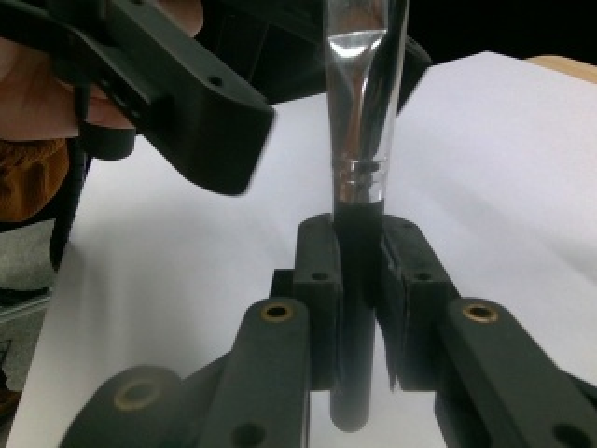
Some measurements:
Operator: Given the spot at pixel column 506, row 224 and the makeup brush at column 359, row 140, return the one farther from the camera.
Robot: The spot at pixel column 506, row 224, I'd say.
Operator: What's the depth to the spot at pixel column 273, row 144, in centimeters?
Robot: The depth is 39.1 cm.
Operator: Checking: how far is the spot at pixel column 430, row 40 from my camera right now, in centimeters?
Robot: The camera is 85.2 cm from the spot at pixel column 430, row 40.
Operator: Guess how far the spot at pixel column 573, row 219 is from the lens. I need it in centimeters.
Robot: Roughly 24.2 cm from the viewpoint.
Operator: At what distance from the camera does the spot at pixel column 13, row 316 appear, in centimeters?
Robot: I'd say 125.4 cm.
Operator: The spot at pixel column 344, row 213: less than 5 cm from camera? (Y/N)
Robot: N
